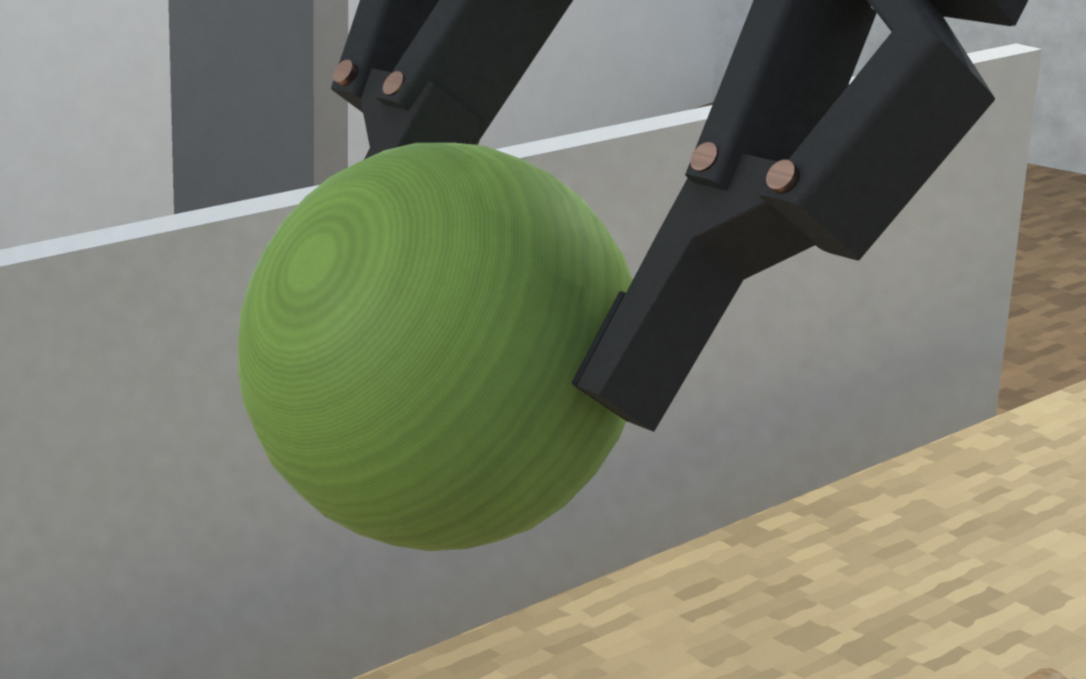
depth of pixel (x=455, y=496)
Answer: Around 291 mm.
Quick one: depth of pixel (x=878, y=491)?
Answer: About 1150 mm from the camera.
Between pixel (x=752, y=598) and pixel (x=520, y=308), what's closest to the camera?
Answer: Pixel (x=520, y=308), I think.
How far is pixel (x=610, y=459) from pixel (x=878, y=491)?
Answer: They're about 153 mm apart.
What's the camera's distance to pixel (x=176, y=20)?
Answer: Close to 2644 mm.
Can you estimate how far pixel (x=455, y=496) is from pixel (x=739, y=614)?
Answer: It comes to 731 mm.
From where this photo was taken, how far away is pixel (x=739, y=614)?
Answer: Pixel (x=739, y=614) sits about 1004 mm away.
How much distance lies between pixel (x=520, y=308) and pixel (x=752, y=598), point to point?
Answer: I'd say 756 mm.
